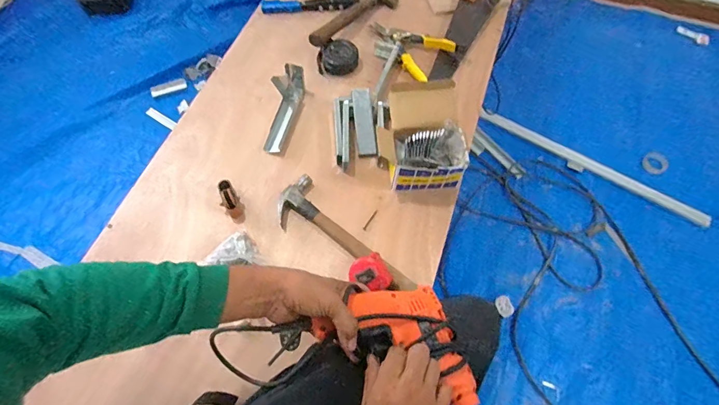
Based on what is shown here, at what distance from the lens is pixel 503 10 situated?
3.218 feet

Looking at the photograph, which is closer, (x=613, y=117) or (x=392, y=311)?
(x=392, y=311)

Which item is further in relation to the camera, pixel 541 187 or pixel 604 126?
pixel 604 126

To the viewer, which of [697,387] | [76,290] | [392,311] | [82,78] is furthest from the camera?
[82,78]

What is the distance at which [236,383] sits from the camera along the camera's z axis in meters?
0.636

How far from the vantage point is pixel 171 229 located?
733 mm

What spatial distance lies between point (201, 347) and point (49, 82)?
5.567ft

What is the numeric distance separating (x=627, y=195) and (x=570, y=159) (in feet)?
0.758

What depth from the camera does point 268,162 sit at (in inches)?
31.95

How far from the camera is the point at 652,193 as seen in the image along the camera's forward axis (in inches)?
56.82

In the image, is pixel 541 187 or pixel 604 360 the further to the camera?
pixel 541 187

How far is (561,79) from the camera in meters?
1.943

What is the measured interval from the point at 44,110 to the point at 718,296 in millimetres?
2528

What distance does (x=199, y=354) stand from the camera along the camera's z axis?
64.8 cm

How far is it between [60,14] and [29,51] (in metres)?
0.217

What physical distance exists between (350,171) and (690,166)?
1.504 metres

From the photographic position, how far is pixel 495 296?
55.47 inches

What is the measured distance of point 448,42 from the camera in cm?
89.9

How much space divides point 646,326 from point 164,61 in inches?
83.27

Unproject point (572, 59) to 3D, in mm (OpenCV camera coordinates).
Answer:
(1030, -690, 1941)

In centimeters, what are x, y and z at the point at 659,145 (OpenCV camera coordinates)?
(122.6, -23.4, 164.3)

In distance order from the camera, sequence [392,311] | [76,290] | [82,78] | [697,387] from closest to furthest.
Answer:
1. [76,290]
2. [392,311]
3. [697,387]
4. [82,78]

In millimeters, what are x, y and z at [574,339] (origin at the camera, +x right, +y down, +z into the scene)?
(701, 446, 1312)
